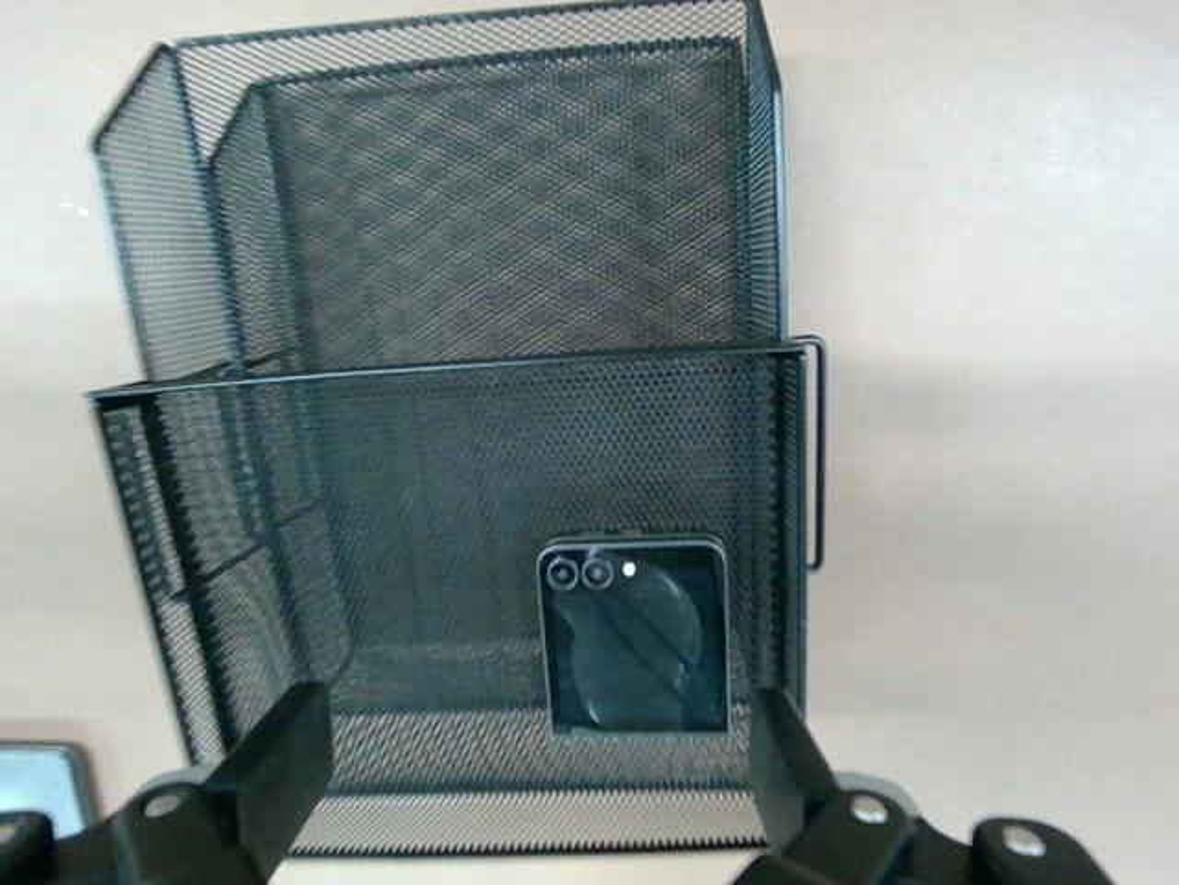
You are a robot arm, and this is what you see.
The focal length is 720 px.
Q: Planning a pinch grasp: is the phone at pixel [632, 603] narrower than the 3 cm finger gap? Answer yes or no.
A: No.
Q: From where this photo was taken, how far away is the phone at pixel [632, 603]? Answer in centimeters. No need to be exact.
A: 27 cm.
